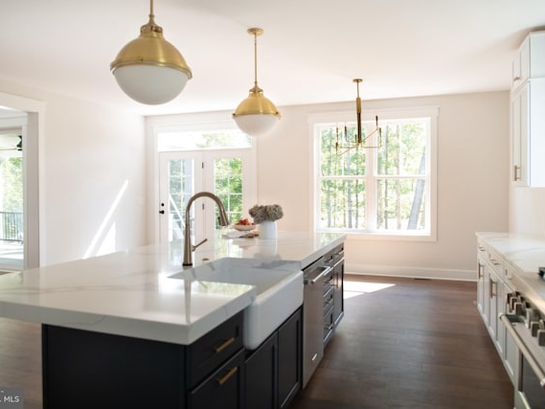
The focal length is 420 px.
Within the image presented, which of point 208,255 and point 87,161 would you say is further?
point 87,161

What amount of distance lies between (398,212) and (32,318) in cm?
556

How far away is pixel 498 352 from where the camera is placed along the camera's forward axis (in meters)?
3.08

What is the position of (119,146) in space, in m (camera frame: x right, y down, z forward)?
(-2.45, -0.93, 6.72)

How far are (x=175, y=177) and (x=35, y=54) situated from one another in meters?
3.46

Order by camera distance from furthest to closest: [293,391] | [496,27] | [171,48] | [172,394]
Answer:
[496,27], [293,391], [171,48], [172,394]

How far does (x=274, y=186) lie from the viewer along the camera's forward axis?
6.71 metres

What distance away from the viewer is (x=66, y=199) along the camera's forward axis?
5.73 metres

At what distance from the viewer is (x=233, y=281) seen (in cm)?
245

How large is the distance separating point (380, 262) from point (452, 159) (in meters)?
1.76

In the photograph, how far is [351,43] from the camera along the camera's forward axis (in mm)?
3847

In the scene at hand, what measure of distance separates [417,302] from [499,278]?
197 centimetres

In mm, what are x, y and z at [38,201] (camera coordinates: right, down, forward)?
(-2966, -36, 5304)

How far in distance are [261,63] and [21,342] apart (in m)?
3.35

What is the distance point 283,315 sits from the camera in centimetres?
201

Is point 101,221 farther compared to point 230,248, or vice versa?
point 101,221

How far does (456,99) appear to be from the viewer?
19.2 ft

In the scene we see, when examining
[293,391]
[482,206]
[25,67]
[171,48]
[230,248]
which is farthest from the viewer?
[482,206]

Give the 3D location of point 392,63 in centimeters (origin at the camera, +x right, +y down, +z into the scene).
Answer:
(125, -147, 444)

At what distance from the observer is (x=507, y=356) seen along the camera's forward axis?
8.85 feet

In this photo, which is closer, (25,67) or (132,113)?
(25,67)

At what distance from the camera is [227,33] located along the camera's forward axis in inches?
140

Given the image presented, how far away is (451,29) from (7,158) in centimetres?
649
